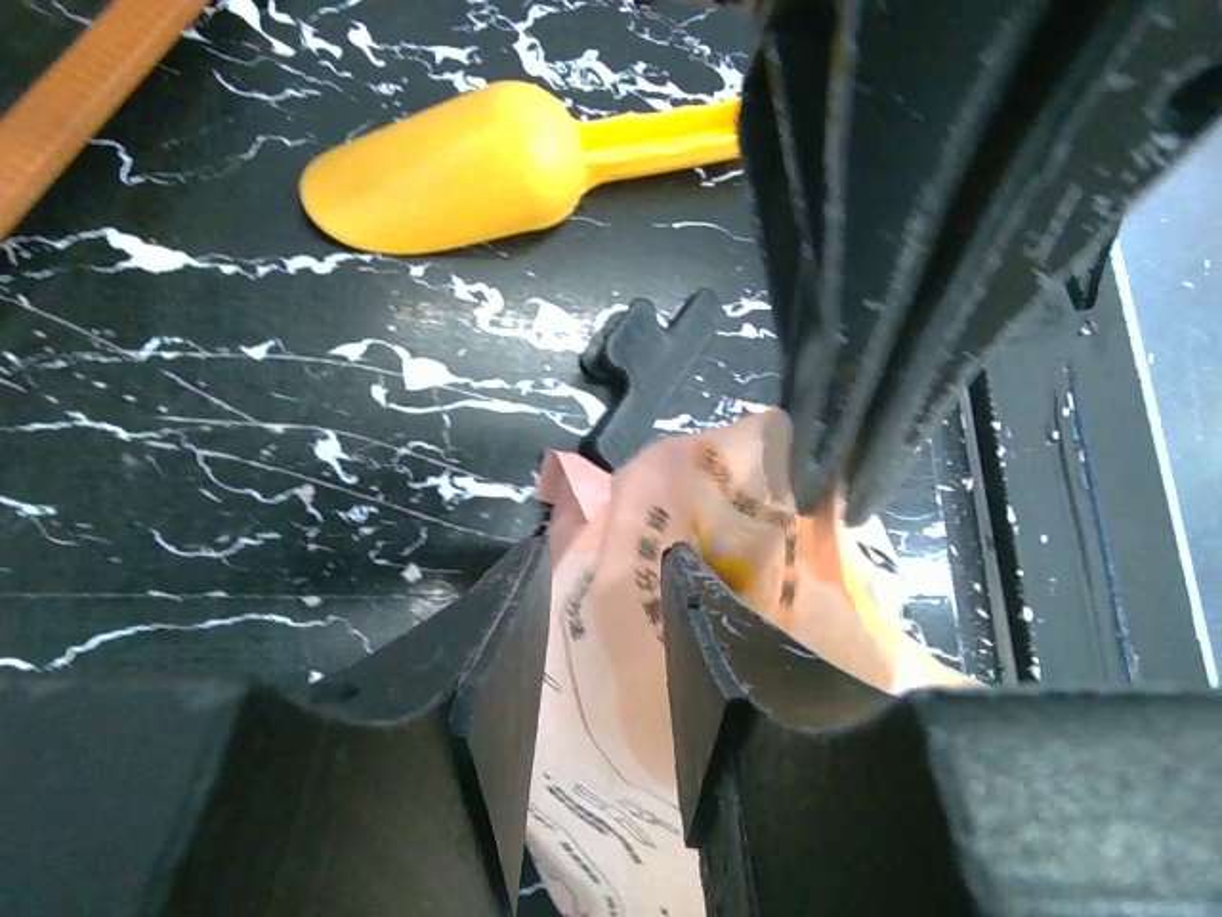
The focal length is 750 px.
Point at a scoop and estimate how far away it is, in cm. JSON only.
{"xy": [493, 163], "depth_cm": 29.8}
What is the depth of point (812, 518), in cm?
12.5
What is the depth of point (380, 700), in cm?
7.2
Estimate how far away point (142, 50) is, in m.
0.269
